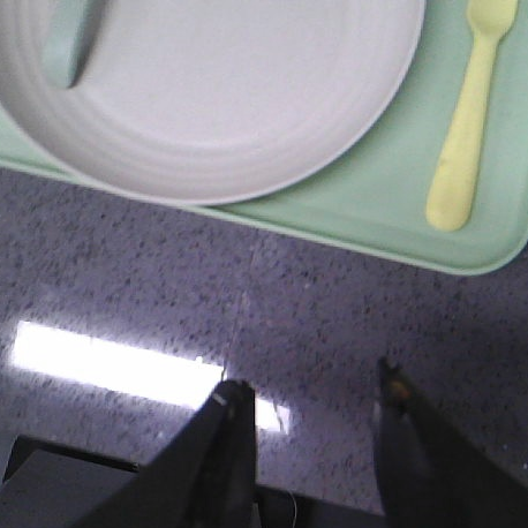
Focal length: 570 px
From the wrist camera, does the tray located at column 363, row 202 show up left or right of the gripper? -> right
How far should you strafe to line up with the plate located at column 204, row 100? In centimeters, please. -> 5.6 to the left
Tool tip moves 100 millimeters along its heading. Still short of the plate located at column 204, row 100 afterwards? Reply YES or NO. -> YES.
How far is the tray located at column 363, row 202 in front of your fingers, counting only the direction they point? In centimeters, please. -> 19.2
